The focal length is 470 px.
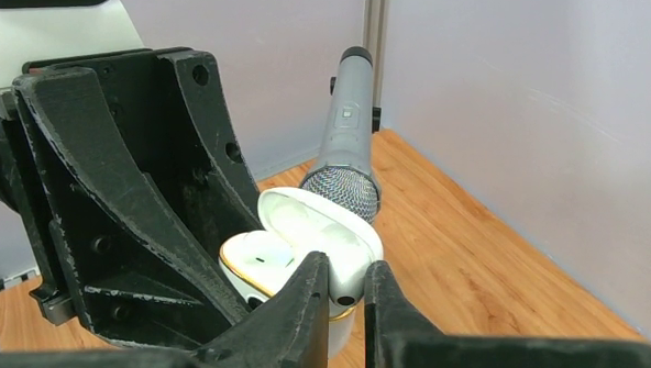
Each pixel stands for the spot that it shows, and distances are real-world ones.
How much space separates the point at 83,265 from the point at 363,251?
0.327 feet

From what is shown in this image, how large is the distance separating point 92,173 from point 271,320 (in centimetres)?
9.2

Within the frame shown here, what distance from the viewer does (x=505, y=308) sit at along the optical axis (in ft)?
2.12

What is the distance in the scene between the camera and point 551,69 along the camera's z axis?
59.6 cm

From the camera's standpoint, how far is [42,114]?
14.7 centimetres

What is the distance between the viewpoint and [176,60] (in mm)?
181

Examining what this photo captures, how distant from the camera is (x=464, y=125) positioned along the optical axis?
773 mm

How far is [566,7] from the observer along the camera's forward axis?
1.800 ft

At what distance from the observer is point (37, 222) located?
174 mm

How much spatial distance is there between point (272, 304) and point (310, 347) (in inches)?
0.61

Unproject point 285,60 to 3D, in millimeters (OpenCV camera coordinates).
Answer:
(-65, -205, 811)

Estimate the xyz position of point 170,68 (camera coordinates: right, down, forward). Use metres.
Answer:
(-0.057, -0.042, 0.183)

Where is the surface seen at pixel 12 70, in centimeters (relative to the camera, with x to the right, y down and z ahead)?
(-10.2, -3.7, 16.5)

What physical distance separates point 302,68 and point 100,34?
0.67 m

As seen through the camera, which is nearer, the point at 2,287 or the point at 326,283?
the point at 326,283

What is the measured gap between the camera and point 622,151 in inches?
21.57

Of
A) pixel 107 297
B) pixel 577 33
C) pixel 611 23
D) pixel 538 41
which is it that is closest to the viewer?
pixel 107 297

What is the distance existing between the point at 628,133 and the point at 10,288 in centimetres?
84.0

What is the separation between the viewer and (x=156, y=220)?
0.529 feet

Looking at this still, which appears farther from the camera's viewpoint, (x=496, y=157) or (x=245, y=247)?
(x=496, y=157)

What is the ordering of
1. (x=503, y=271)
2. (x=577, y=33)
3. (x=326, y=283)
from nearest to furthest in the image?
1. (x=326, y=283)
2. (x=577, y=33)
3. (x=503, y=271)

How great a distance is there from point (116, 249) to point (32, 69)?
66mm

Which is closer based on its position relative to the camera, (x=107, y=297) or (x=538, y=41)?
(x=107, y=297)
